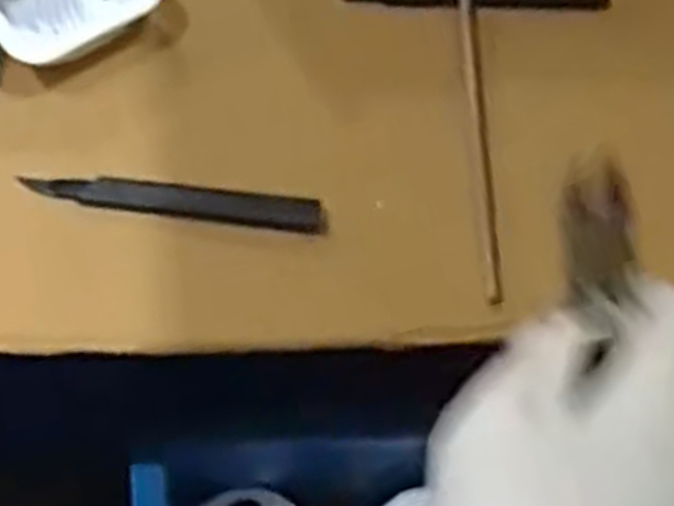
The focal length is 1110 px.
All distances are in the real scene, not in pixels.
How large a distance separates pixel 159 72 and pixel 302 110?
0.256 feet

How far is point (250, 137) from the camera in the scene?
55.4 cm

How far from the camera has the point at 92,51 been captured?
0.56m

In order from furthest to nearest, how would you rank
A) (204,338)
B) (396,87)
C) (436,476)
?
(396,87) → (204,338) → (436,476)

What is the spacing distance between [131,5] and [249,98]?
7.9cm

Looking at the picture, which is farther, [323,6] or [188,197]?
[323,6]

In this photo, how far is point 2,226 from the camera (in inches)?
20.59

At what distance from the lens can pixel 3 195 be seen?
530mm

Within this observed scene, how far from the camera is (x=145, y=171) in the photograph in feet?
1.76

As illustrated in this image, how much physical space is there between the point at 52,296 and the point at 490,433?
0.24 m

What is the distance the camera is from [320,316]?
0.52m

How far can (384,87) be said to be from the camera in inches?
22.77

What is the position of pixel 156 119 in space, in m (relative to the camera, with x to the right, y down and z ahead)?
(-0.091, -0.067, 0.554)

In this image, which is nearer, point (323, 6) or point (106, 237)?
point (106, 237)

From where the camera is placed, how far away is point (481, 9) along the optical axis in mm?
598

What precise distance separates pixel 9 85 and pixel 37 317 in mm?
135

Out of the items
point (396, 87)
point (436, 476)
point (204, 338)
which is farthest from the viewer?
point (396, 87)

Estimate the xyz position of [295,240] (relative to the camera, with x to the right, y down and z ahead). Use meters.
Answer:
(-0.021, -0.006, 0.530)

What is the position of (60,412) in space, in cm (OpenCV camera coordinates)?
(-21.2, 12.3, 83.6)

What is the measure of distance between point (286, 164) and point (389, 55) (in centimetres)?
8.7

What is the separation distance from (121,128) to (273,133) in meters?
0.08

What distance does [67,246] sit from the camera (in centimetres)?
51.9
